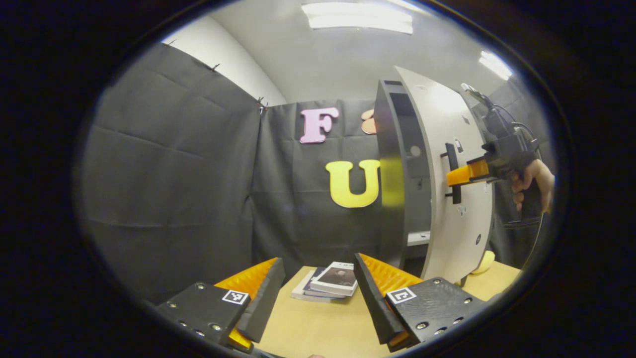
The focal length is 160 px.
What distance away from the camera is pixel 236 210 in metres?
0.888

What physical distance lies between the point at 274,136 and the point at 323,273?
109.8 cm

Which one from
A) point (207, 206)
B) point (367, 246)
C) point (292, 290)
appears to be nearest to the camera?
point (292, 290)

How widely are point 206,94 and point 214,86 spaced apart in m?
0.111

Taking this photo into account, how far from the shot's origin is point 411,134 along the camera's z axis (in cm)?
72.7

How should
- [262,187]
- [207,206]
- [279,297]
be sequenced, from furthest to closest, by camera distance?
[262,187], [207,206], [279,297]

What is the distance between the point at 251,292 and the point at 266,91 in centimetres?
252.5

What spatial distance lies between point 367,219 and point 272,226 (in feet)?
2.098

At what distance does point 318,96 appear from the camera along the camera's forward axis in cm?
257.0

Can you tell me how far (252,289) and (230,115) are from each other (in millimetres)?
1145

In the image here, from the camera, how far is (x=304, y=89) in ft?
7.734

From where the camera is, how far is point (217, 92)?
73.4 centimetres

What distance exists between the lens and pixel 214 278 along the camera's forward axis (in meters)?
0.589

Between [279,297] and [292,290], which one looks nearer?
[279,297]

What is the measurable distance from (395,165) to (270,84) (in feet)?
8.157

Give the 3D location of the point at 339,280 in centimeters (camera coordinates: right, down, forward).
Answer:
(9.8, 48.7, 55.5)

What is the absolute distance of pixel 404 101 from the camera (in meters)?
0.550

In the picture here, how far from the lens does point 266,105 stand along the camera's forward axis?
50.97 inches

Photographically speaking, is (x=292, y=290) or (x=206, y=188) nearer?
(x=292, y=290)

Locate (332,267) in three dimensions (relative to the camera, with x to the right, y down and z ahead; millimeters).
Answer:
(84, 507, 700)

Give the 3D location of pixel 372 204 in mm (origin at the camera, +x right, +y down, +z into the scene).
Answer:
(351, 169, 939)

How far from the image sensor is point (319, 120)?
1.146m

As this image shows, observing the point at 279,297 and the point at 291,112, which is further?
the point at 291,112
